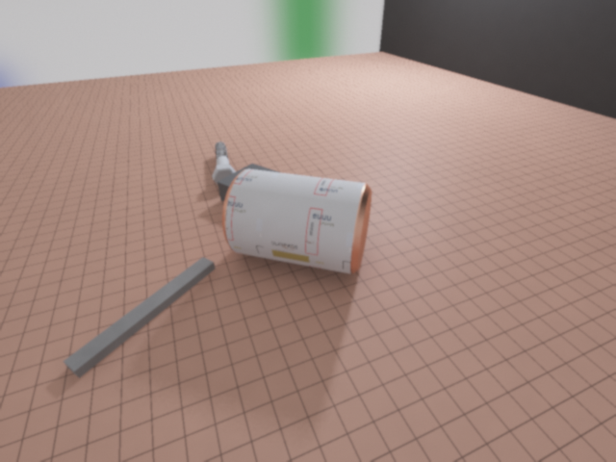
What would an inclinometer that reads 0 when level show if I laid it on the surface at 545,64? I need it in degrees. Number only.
90
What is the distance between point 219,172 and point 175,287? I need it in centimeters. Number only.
17.0
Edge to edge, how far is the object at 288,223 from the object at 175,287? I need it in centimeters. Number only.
1.9
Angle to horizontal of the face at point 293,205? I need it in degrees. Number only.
38
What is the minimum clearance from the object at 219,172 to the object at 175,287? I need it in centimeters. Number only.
13.3
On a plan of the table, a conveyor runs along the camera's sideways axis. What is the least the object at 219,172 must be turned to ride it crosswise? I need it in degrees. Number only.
14
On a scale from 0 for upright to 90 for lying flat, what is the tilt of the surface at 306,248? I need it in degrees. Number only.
1
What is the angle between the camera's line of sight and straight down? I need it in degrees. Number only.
53
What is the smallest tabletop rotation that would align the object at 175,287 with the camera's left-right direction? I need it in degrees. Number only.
57
